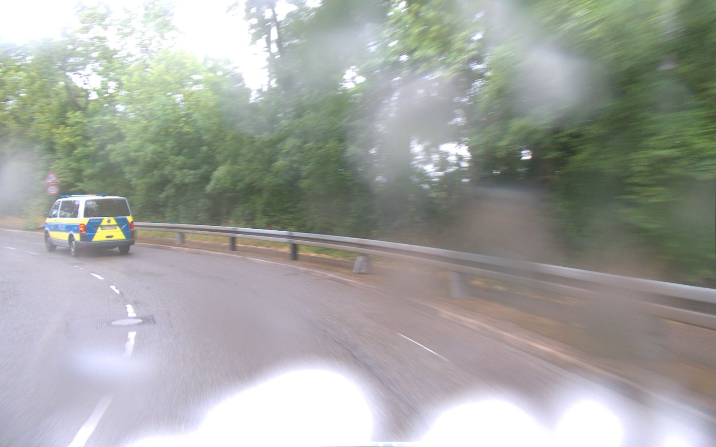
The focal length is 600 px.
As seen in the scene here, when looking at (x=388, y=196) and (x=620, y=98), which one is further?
(x=388, y=196)

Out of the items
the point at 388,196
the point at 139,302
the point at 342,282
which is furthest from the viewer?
the point at 388,196

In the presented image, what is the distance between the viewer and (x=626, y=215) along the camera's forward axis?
8.98m

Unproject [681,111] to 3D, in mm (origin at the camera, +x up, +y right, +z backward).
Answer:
(1499, 4598, -8705)

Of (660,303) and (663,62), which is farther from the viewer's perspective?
(663,62)

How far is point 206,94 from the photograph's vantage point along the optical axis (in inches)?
1186

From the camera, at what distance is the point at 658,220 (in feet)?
30.0

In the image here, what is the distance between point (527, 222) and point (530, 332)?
6.25m

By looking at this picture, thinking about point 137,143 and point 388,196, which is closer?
point 388,196

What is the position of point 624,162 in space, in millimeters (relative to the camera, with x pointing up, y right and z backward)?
(850, 4013, -9287)

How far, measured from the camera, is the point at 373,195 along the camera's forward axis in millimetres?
19844

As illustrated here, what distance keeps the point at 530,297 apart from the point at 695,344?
3477 millimetres

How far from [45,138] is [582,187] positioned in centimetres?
3573

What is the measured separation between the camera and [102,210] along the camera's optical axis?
19622mm

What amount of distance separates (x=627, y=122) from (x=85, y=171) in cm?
2910

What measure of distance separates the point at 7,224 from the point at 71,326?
37.7 meters

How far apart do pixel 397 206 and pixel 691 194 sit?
9610 mm

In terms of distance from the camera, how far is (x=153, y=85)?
93.9ft

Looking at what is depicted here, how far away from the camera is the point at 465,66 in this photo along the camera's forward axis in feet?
34.7

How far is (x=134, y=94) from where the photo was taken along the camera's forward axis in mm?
28310

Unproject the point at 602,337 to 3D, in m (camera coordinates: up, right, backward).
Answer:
(-1.20, 2.56, -6.48)

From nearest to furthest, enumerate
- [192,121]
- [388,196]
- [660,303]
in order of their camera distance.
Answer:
[660,303], [388,196], [192,121]

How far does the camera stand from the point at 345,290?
1138 centimetres
